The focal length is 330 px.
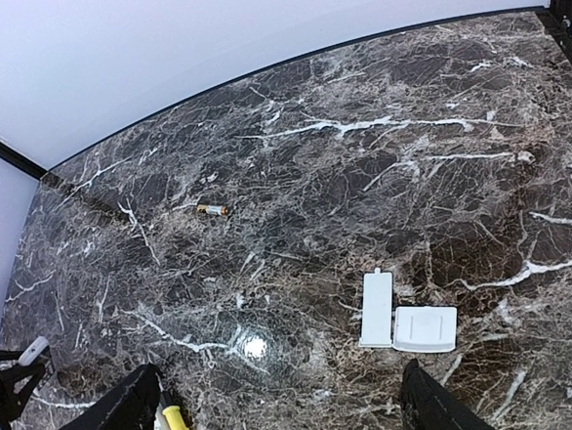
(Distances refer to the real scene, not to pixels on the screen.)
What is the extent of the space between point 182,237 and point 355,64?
0.30 metres

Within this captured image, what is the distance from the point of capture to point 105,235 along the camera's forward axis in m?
0.47

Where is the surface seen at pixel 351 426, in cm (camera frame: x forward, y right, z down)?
(22.5, 5.3, 16.6)

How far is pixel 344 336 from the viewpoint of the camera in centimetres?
26.1

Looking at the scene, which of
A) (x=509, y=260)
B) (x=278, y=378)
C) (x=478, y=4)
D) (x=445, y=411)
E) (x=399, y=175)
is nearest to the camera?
(x=445, y=411)

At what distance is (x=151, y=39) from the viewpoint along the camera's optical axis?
43.5 cm

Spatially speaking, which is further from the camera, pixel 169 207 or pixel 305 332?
pixel 169 207

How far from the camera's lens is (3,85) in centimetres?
48.4

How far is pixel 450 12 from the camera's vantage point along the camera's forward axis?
363mm

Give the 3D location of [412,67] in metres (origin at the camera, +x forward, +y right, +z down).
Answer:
(0.342, 0.146, -0.169)

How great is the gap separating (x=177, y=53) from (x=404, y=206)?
1.339 feet

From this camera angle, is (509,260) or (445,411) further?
(509,260)

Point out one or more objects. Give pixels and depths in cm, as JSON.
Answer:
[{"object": "yellow-handled screwdriver", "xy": [178, 428], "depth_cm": 26.9}]

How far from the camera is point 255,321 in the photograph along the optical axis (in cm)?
30.2

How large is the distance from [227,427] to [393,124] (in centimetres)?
33.8

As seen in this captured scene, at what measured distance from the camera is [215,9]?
1.292 feet

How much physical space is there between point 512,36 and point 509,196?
8.63 inches

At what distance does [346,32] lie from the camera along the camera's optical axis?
1.386ft
